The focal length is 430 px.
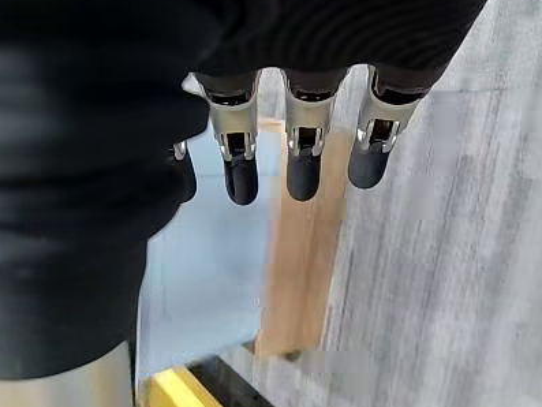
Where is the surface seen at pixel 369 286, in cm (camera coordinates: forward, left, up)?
(74.6, -17.5, -14.7)

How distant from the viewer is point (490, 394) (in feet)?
1.959

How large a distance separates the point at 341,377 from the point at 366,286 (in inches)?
8.17

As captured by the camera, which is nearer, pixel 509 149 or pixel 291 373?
pixel 509 149

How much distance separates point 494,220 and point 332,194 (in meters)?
0.277

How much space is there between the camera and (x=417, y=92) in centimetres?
12.4

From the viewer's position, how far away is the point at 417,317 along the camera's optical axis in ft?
2.230

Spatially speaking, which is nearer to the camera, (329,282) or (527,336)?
(527,336)

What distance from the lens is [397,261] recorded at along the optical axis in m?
0.701

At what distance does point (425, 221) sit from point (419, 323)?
0.166m

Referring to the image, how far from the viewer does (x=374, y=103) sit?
13.7cm

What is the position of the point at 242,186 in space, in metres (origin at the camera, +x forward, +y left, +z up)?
(0.188, 0.012, 0.007)

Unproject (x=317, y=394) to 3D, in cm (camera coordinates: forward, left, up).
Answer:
(86.3, -9.8, -40.2)

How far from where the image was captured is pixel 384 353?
2.401ft

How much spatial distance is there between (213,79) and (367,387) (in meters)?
0.770

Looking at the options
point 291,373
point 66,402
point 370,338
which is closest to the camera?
point 66,402

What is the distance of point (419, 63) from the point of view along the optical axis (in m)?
0.096

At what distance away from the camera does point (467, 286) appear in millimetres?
617

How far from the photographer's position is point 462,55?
0.605 metres

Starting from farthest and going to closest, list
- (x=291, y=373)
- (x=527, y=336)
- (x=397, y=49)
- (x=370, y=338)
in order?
(x=291, y=373) → (x=370, y=338) → (x=527, y=336) → (x=397, y=49)

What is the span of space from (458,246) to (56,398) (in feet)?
2.100

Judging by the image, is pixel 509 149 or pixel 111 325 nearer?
pixel 111 325
